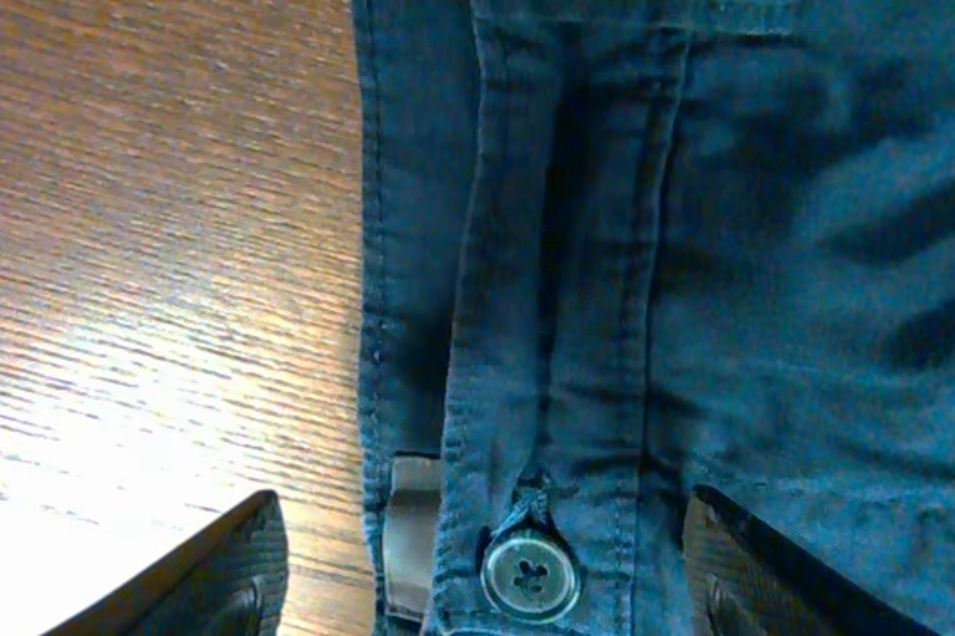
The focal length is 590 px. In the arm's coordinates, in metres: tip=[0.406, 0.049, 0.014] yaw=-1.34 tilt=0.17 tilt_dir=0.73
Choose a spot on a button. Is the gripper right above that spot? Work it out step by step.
Button: pixel (529, 579)
Going straight down, the gripper lands at: (490, 479)
Gap right in the image ≈ 0.009 m
Gap up in the image ≈ -0.020 m
Image right, in the arm's axes = (cos(yaw), sin(yaw)) = (cos(-1.34), sin(-1.34)) = (0.229, -0.973)
Image up, in the arm's axes = (-sin(yaw), cos(yaw)) = (0.973, 0.229)
Move = gap right × image right + gap up × image up = 0.009 × (0.229, -0.973) + (-0.020) × (0.973, 0.229) = (-0.017, -0.013) m
Target = tip + move = (0.406, 0.049) + (-0.017, -0.013) = (0.389, 0.036) m
Distance to move = √((-0.017)² + (-0.013)²) = 0.021 m
Lined up (within 0.02 m)? 0.021 ≥ 0.02, so no
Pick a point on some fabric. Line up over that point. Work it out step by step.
Fabric: pixel (713, 183)
Going straight down, the gripper lands at: (490, 479)
Gap right in the image ≈ 0.035 m
Gap up in the image ≈ 0.052 m
Image right, in the arm's axes = (cos(yaw), sin(yaw)) = (cos(-1.34), sin(-1.34)) = (0.229, -0.973)
Image up, in the arm's axes = (-sin(yaw), cos(yaw)) = (0.973, 0.229)
Move = gap right × image right + gap up × image up = 0.035 × (0.229, -0.973) + 0.052 × (0.973, 0.229) = (0.059, -0.022) m
Target = tip + move = (0.406, 0.049) + (0.059, -0.022) = (0.465, 0.027) m
Distance to move = √(0.059² + (-0.022)²) = 0.063 m
Already lined up (within 0.02 m)? 0.063 ≥ 0.02, so no
